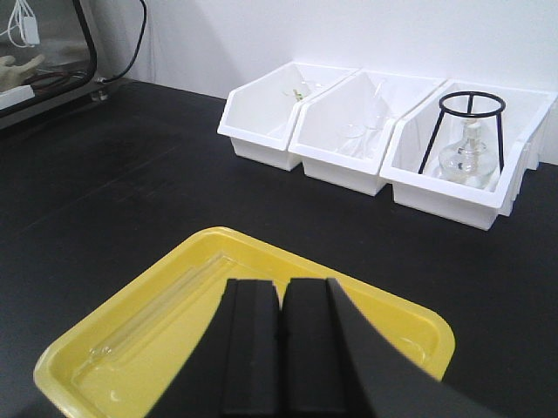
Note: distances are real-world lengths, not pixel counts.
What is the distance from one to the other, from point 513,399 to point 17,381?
47.9 centimetres

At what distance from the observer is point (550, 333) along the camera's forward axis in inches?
16.74

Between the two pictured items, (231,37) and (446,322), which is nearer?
(446,322)

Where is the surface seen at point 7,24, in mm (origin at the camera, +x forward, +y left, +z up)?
(962, 604, 385)

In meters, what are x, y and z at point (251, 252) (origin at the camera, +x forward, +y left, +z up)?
(0.533, 0.034, -0.068)

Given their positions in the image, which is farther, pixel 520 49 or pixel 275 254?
pixel 520 49

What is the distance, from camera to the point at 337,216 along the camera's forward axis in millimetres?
619

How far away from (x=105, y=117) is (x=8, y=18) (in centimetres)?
28.6

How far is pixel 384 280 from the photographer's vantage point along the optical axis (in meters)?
0.506

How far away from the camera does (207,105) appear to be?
1041mm

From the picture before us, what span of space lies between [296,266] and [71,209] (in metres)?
0.428

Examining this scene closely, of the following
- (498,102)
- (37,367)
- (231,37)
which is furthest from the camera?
(231,37)

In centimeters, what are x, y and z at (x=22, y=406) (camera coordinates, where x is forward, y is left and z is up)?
(42.3, 25.1, -20.4)

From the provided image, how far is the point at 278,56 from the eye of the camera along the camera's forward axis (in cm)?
90.2

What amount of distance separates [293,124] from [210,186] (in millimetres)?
176

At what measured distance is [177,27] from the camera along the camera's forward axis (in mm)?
1050

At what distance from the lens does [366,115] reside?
0.798 m

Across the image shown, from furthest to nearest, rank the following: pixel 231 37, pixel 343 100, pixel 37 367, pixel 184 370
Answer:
pixel 231 37, pixel 343 100, pixel 37 367, pixel 184 370

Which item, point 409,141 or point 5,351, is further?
point 409,141

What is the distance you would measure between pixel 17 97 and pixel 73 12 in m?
0.243

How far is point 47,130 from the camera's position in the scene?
3.338ft

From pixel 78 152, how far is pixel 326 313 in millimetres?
907

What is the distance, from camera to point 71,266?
0.593 metres
